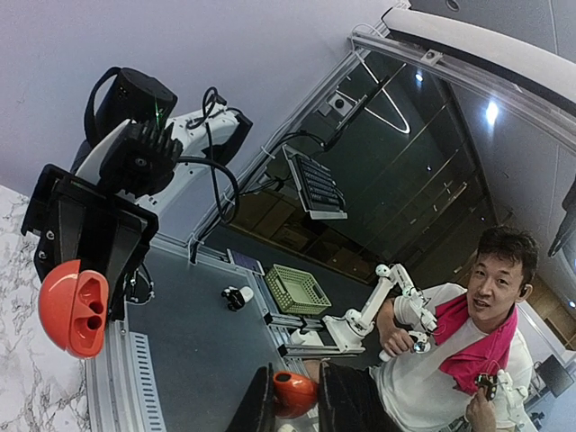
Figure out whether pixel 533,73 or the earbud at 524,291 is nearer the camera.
pixel 533,73
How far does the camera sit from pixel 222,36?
approx. 550 mm
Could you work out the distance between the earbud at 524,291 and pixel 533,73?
approx. 556 mm
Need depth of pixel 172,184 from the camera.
approx. 507 mm
